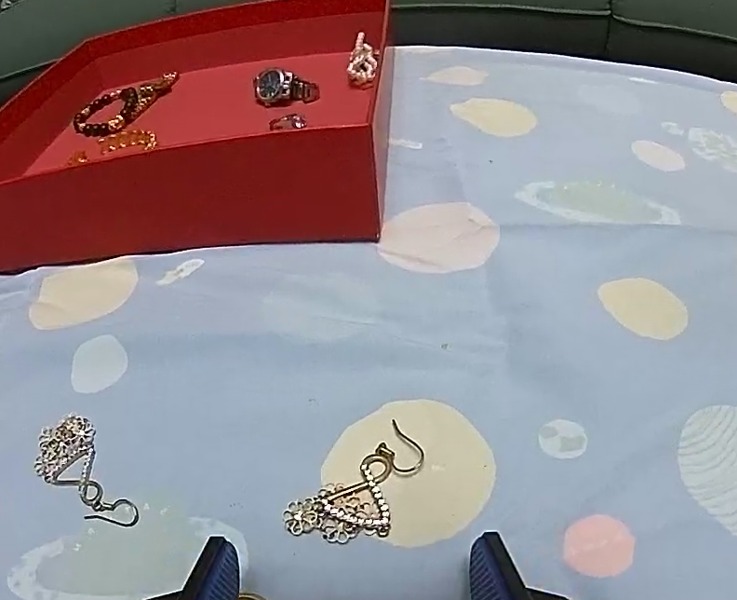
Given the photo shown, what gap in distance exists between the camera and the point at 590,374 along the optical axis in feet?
0.56

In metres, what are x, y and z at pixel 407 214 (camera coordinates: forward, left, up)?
(0.239, -0.016, 0.036)

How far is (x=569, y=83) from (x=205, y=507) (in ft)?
1.06

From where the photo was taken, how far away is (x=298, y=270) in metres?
0.22

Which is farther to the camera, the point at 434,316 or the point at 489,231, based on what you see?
the point at 489,231

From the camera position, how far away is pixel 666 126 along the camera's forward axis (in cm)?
29.2

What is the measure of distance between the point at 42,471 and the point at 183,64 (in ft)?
1.12

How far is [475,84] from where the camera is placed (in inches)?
13.19

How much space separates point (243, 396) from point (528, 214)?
0.14m

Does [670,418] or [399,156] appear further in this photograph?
[399,156]

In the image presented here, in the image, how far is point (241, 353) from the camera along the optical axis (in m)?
0.19

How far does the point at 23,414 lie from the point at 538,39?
876mm

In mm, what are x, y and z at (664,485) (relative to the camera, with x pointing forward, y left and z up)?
(139, -84, -49)

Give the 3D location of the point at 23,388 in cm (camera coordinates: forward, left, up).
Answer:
(18.9, 13.2, -2.9)

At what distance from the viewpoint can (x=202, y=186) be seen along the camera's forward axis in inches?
8.33

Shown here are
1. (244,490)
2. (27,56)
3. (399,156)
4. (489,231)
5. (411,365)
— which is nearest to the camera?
(244,490)

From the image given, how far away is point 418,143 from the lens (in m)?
0.28

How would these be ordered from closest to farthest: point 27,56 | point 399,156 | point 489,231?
1. point 489,231
2. point 399,156
3. point 27,56

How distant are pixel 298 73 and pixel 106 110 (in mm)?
145

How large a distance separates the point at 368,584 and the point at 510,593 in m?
0.05

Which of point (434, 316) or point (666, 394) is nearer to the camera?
point (666, 394)

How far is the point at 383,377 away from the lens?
177 millimetres

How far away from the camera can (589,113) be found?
30.2 centimetres
